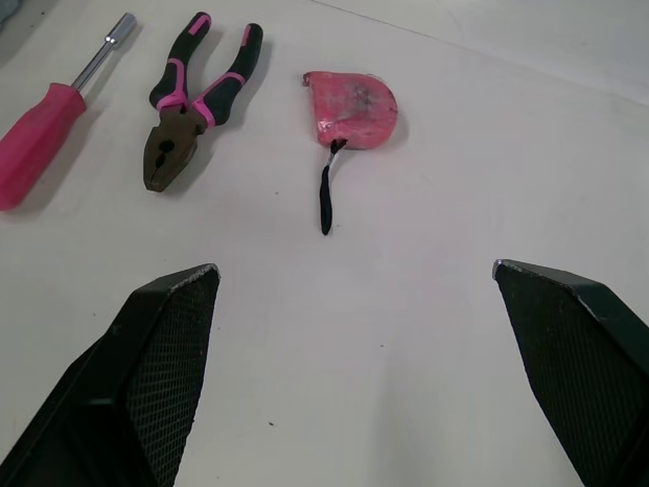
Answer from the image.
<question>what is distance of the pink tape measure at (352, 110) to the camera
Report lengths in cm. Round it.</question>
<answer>26 cm</answer>
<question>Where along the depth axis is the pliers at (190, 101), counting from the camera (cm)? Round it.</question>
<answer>26 cm</answer>
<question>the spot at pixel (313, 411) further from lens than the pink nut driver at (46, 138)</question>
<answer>no</answer>
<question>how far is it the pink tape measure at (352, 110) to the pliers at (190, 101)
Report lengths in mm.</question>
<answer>104 mm</answer>
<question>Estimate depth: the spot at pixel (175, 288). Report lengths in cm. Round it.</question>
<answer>8 cm</answer>
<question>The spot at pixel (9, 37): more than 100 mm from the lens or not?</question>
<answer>yes</answer>
